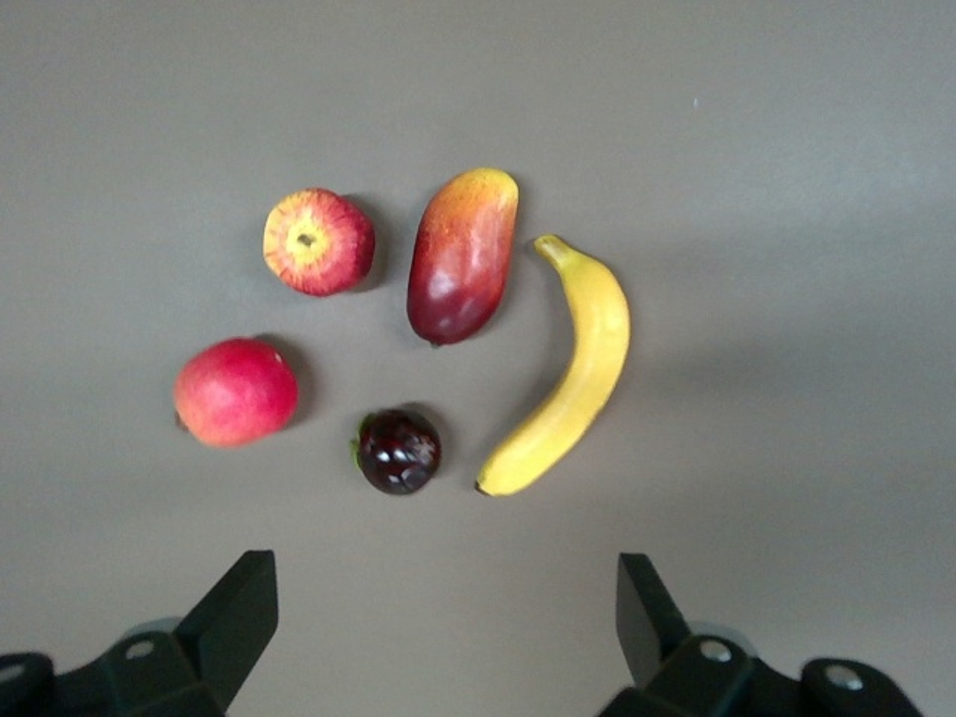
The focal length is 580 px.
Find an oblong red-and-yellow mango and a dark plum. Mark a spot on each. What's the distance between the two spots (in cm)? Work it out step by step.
Oblong red-and-yellow mango: pixel (465, 254), depth ≈ 36.6 cm
Dark plum: pixel (399, 453), depth ≈ 39.4 cm
Offset in the image plane ≈ 13.8 cm
Depth offset = 39.4 - 36.6 = 2.8 cm
Straight-line distance = √(offset in the image plane² + depth offset²) = √(13.8² + 2.8²) = 14.1 cm
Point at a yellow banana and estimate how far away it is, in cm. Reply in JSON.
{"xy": [571, 372], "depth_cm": 39.8}
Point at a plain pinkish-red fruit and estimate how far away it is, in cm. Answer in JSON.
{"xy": [236, 392], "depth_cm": 38.0}
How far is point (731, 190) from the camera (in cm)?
40.3
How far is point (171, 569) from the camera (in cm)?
47.3
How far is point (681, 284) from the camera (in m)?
0.415
